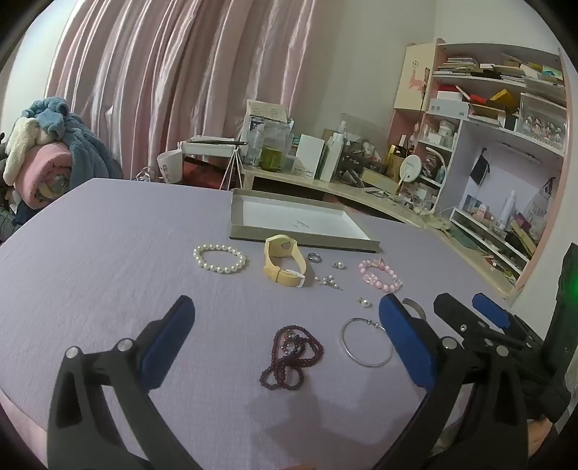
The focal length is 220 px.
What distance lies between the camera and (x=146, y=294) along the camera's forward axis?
0.209 meters

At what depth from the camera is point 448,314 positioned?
123mm

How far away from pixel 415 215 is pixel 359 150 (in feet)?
1.649

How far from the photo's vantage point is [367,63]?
1.016 m

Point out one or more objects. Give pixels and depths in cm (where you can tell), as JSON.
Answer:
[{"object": "shallow grey tray", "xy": [253, 197], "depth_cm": 51.8}, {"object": "ring", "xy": [313, 257]}, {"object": "dark red bead necklace", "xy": [293, 356]}, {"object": "white pearl bracelet", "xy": [219, 259]}, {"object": "lilac table", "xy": [108, 253], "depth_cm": 24.0}, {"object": "pink bead bracelet", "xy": [380, 276]}]

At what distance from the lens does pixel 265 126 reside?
2.780ft

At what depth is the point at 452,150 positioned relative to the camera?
818 millimetres

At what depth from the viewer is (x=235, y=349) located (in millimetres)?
188

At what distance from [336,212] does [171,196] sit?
1.360 ft

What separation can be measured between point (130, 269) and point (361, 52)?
1547mm

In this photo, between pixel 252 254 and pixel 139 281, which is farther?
pixel 252 254

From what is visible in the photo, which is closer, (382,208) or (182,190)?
(182,190)

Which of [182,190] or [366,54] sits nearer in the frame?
[182,190]

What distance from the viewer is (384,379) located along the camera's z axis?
0.599 feet

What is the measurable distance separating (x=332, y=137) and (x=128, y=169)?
116.8 centimetres

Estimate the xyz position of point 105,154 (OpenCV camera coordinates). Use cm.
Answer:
(-96.1, -42.8, 80.9)

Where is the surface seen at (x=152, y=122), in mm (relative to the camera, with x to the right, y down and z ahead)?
(-684, -576, 858)

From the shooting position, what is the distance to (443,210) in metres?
0.942
